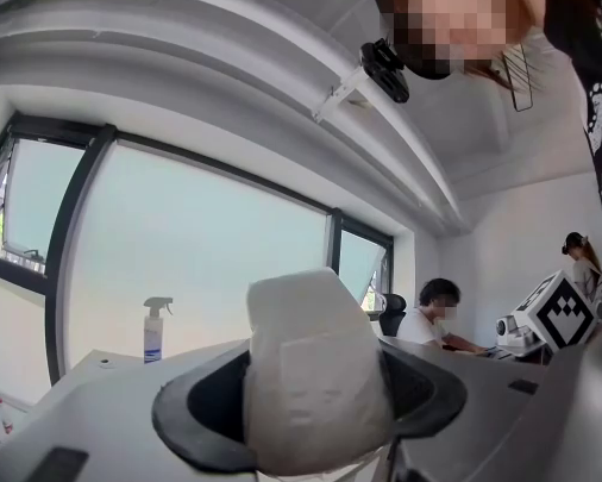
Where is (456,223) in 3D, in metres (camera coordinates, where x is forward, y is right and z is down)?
(1.803, 1.938, -0.250)

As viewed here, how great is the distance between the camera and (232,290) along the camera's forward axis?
3.306 ft

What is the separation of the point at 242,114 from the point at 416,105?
2.115 metres

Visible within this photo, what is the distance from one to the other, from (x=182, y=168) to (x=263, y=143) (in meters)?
0.525

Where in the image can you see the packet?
(314,374)

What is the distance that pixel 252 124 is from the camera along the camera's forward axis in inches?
33.84

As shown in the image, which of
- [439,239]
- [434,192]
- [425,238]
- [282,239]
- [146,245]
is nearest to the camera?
[146,245]

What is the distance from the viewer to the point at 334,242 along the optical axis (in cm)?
142.4

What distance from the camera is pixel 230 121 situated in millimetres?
792

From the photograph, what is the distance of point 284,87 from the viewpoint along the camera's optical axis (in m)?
0.722

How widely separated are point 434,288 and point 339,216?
915 mm

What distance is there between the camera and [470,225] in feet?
6.051

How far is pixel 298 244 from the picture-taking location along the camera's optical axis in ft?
4.334

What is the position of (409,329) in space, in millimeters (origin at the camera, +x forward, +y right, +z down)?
(968, 702, 571)

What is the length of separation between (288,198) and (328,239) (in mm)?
463

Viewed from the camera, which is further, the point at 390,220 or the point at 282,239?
the point at 390,220

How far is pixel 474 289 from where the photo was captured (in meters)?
1.710

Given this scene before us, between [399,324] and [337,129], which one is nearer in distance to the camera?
[337,129]
